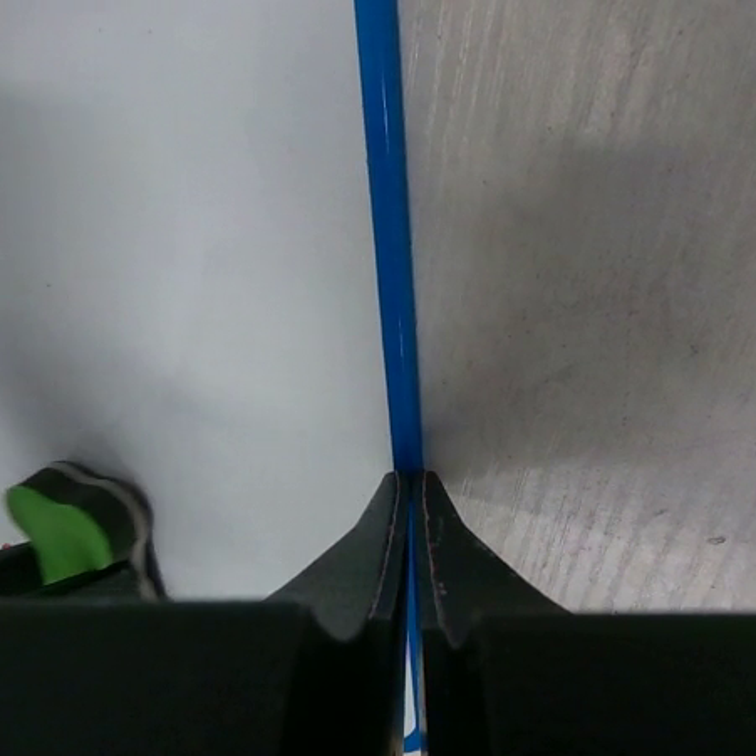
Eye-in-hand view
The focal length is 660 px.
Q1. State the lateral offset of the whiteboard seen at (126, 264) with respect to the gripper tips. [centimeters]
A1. left: 7.0 cm

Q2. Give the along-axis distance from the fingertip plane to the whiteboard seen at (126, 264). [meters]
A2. ~0.048 m

